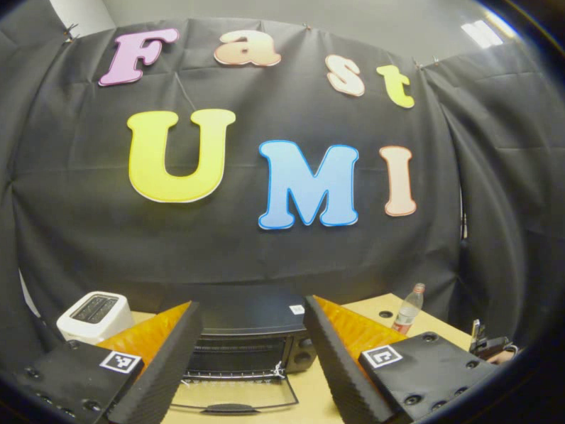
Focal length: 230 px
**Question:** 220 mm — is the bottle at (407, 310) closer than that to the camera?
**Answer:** no

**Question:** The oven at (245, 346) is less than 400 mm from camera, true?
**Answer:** no

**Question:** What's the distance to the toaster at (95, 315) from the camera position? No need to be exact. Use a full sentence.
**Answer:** From the lens, the toaster at (95, 315) is about 337 mm away.

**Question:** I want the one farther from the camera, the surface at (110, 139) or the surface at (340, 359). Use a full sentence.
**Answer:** When the surface at (110, 139) and the surface at (340, 359) are compared by camera distance, the farther is the surface at (110, 139).

